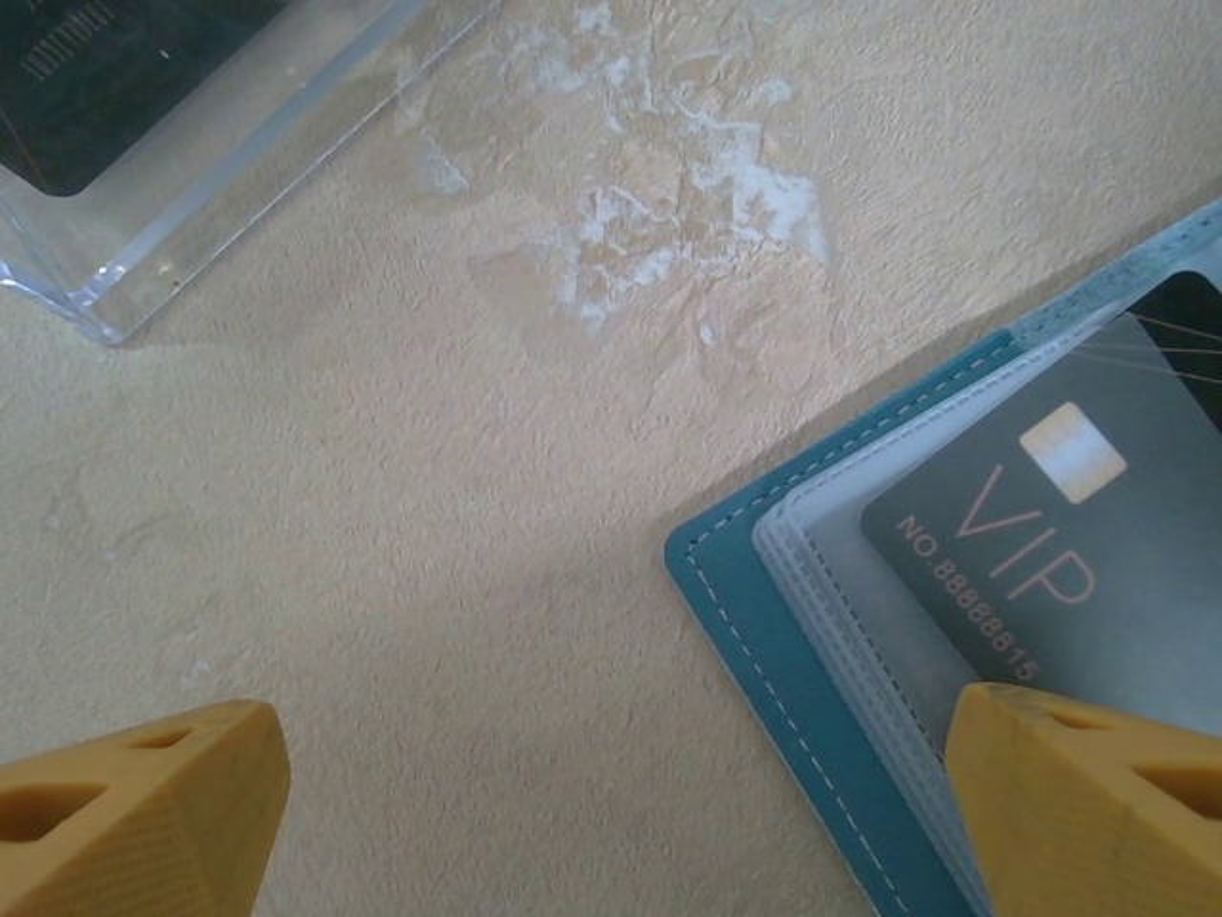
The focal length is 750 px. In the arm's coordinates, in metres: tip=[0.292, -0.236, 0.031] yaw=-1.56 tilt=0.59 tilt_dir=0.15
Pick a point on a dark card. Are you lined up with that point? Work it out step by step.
Dark card: pixel (96, 77)
Going straight down, the gripper lands at: (619, 700)
Offset right in the image ≈ -0.075 m
Offset up in the image ≈ 0.090 m
Image right, in the arm's axes = (cos(yaw), sin(yaw)) = (cos(-1.56), sin(-1.56)) = (0.011, -1.000)
Image up, in the arm's axes = (-sin(yaw), cos(yaw)) = (1.000, 0.011)
Move = offset right × image right + offset up × image up = -0.075 × (0.011, -1.000) + 0.090 × (1.000, 0.011) = (0.089, 0.076) m
New position = tip + move = (0.292, -0.236) + (0.089, 0.076) = (0.381, -0.160) m
Length of the move = √(0.089² + 0.076²) = 0.117 m
Lined up (within 0.02 m)? 0.117 ≥ 0.02, so no
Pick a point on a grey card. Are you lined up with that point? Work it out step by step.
Grey card: pixel (1070, 553)
Going straight down, the gripper lands at: (619, 700)
Offset right in the image ≈ 0.058 m
Offset up in the image ≈ 0.022 m
Image right, in the arm's axes = (cos(yaw), sin(yaw)) = (cos(-1.56), sin(-1.56)) = (0.011, -1.000)
Image up, in the arm's axes = (-sin(yaw), cos(yaw)) = (1.000, 0.011)
Move = offset right × image right + offset up × image up = 0.058 × (0.011, -1.000) + 0.022 × (1.000, 0.011) = (0.023, -0.058) m
New position = tip + move = (0.292, -0.236) + (0.023, -0.058) = (0.315, -0.294) m
Length of the move = √(0.023² + (-0.058)²) = 0.062 m
Lined up (within 0.02 m)? 0.062 ≥ 0.02, so no
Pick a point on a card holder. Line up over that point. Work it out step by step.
Card holder: pixel (764, 631)
Going straight down, the gripper lands at: (619, 700)
Offset right in the image ≈ 0.020 m
Offset up in the image ≈ 0.011 m
Image right, in the arm's axes = (cos(yaw), sin(yaw)) = (cos(-1.56), sin(-1.56)) = (0.011, -1.000)
Image up, in the arm's axes = (-sin(yaw), cos(yaw)) = (1.000, 0.011)
Move = offset right × image right + offset up × image up = 0.020 × (0.011, -1.000) + 0.011 × (1.000, 0.011) = (0.011, -0.020) m
New position = tip + move = (0.292, -0.236) + (0.011, -0.020) = (0.303, -0.256) m
Length of the move = √(0.011² + (-0.020)²) = 0.023 m
Lined up before the move (within 0.02 m)? 0.023 ≥ 0.02, so no
